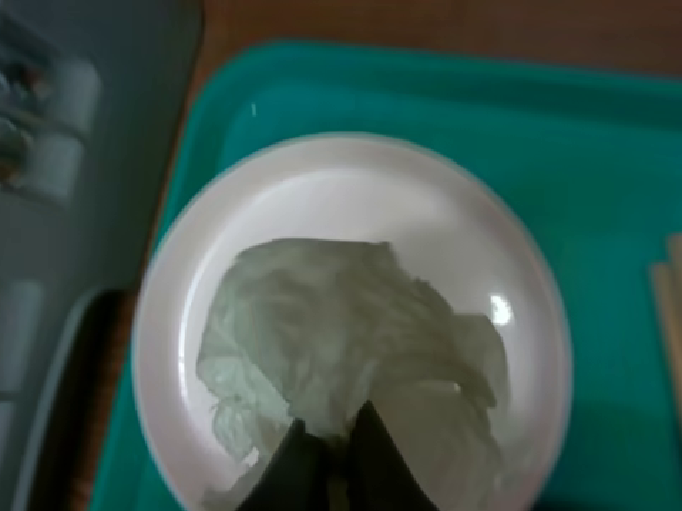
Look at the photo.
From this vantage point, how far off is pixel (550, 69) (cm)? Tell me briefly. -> Looks like 19.3 centimeters.
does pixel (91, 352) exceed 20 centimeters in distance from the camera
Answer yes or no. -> Yes.
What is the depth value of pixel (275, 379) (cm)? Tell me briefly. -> The camera is 9.3 centimeters from pixel (275, 379).
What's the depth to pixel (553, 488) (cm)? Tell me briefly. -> 18.8 centimeters.
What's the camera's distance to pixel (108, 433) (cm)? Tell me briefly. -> Estimated at 23.0 centimeters.
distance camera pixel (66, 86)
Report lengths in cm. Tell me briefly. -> 18.9 centimeters.
